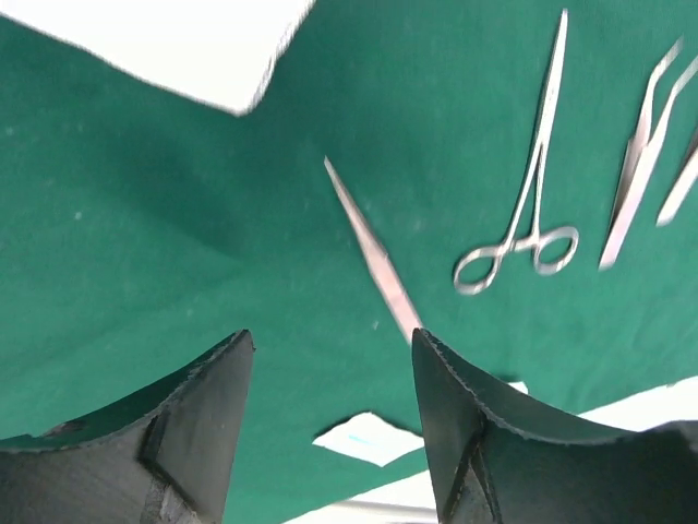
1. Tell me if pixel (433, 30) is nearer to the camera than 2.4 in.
nope
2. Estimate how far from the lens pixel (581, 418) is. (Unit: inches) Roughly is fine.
~3 in
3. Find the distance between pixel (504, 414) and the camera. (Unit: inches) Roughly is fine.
~3 in
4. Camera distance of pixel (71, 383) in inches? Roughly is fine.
~8 in
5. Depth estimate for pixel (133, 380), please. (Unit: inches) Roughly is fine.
~8 in
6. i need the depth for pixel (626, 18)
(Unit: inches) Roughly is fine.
~5 in
